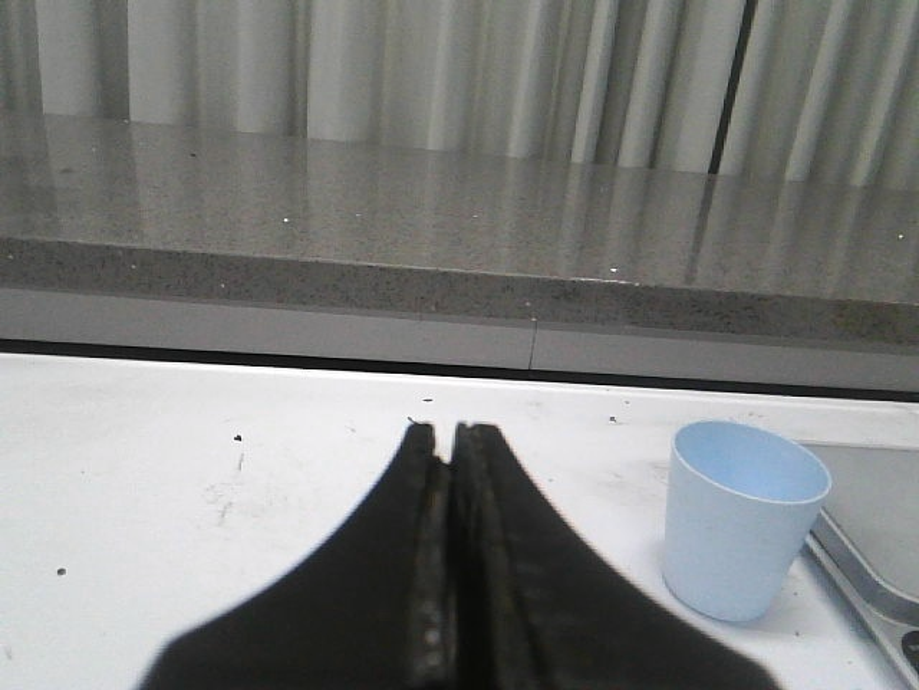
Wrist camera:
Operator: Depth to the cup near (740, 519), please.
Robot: 13.3 inches.
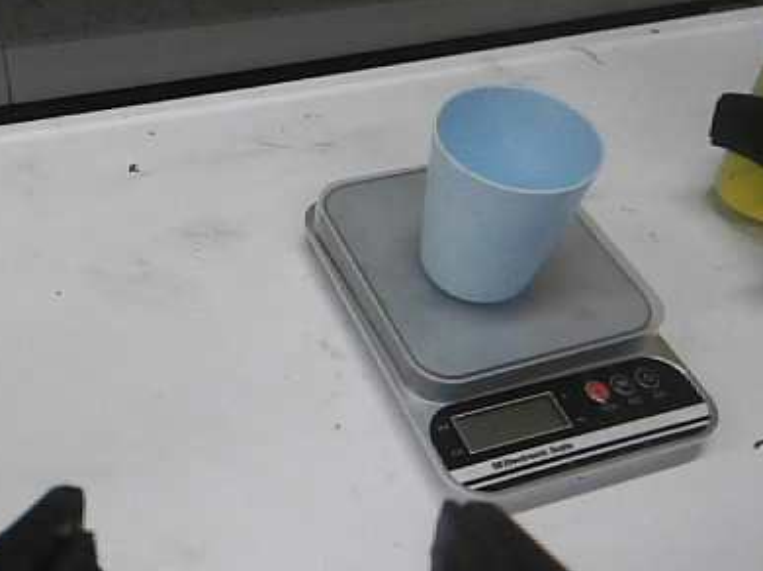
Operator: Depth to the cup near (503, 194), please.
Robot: 15.9 inches.
